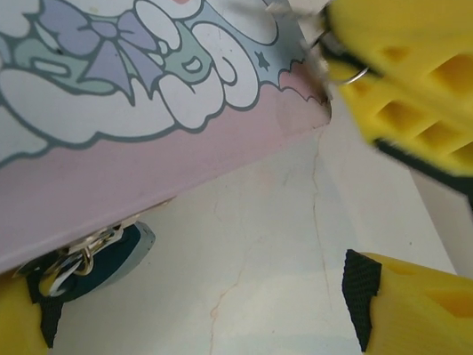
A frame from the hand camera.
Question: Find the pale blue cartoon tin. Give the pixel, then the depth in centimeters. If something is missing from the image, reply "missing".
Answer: 91,61, 4.9 centimeters

